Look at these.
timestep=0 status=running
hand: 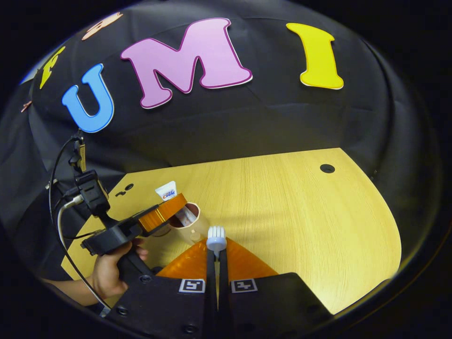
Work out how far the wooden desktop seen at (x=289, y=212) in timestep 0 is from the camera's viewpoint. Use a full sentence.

The image puts the wooden desktop seen at (x=289, y=212) in timestep 0 at a depth of 31.9cm.

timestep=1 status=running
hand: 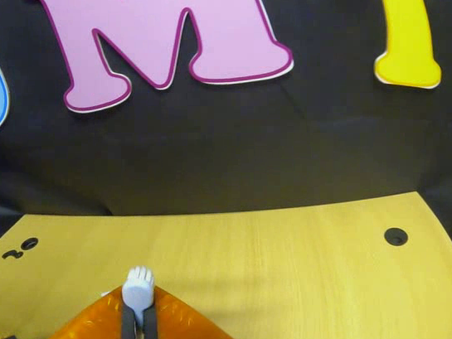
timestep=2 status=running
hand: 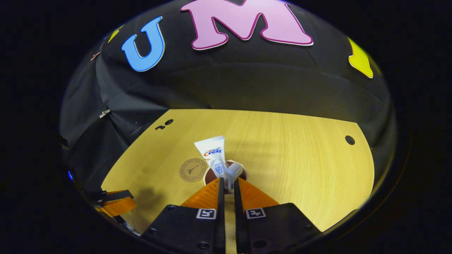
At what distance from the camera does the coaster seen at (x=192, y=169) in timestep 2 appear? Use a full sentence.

The coaster seen at (x=192, y=169) in timestep 2 appears at a camera distance of 29.6cm.

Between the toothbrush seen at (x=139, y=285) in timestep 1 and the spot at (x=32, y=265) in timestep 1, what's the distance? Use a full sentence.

A straight line from the toothbrush seen at (x=139, y=285) in timestep 1 to the spot at (x=32, y=265) in timestep 1 would be 54.7cm long.

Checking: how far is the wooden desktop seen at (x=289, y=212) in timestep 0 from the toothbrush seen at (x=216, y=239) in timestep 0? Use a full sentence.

A straight line from the wooden desktop seen at (x=289, y=212) in timestep 0 to the toothbrush seen at (x=216, y=239) in timestep 0 would be 25.9cm long.

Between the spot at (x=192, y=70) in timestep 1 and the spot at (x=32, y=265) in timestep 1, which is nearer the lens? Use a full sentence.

Looking at the spot at (x=32, y=265) in timestep 1 and the spot at (x=192, y=70) in timestep 1, the camera sits closer to the spot at (x=192, y=70) in timestep 1.

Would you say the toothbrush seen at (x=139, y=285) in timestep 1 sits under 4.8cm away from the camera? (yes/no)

No.

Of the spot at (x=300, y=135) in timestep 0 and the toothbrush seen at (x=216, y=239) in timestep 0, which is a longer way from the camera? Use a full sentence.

Of the two, the spot at (x=300, y=135) in timestep 0 and the toothbrush seen at (x=216, y=239) in timestep 0, the farther is the spot at (x=300, y=135) in timestep 0.

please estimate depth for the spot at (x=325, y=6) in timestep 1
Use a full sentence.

The camera sees the spot at (x=325, y=6) in timestep 1 at a depth of 28.1cm.

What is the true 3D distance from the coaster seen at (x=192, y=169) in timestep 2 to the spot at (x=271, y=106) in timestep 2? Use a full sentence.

In the real scene, the coaster seen at (x=192, y=169) in timestep 2 and the spot at (x=271, y=106) in timestep 2 are separated by 36.8cm, point to point.

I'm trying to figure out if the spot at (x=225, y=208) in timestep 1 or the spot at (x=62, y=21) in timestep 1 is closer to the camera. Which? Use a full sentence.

From the camera's viewpoint, the closer of the spot at (x=225, y=208) in timestep 1 and the spot at (x=62, y=21) in timestep 1 is the spot at (x=62, y=21) in timestep 1.

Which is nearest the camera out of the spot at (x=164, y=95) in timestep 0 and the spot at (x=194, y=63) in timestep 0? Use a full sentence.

Looking at the spot at (x=164, y=95) in timestep 0 and the spot at (x=194, y=63) in timestep 0, what sits nearer the lens is the spot at (x=194, y=63) in timestep 0.

